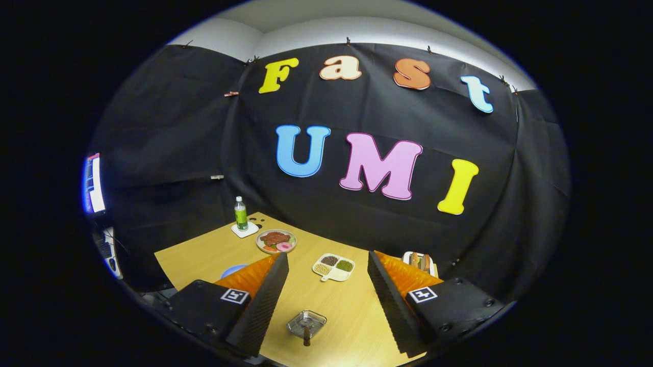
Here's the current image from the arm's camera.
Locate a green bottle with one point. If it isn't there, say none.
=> 241,213
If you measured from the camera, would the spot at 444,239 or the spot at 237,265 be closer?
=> the spot at 237,265
